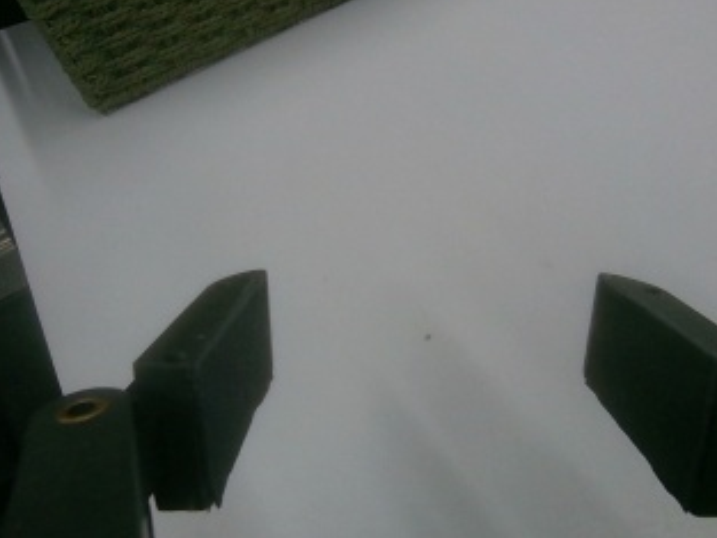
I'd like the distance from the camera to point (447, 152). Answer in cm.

27 cm.

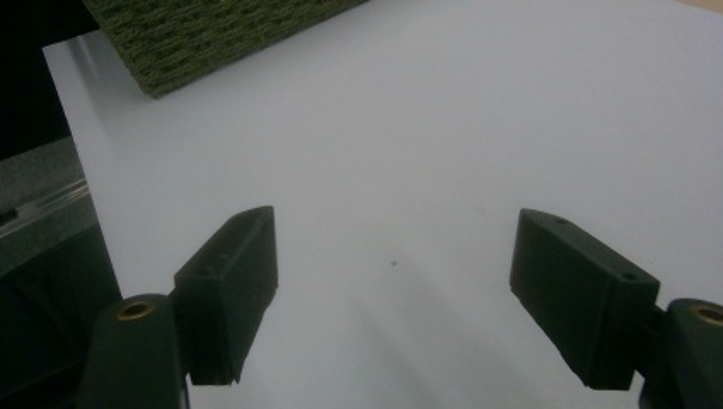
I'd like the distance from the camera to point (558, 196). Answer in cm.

22 cm.

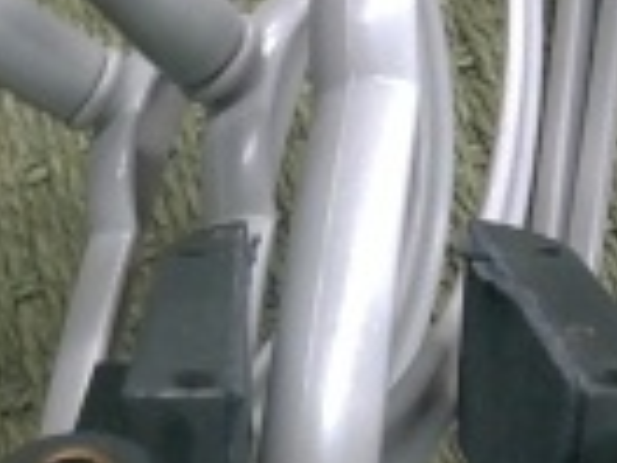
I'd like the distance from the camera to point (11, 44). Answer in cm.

14 cm.

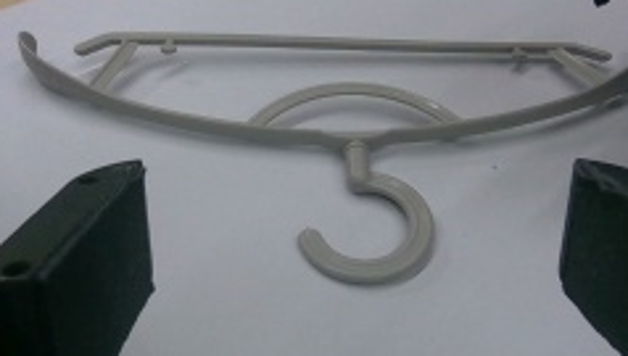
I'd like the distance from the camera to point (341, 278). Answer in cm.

26 cm.

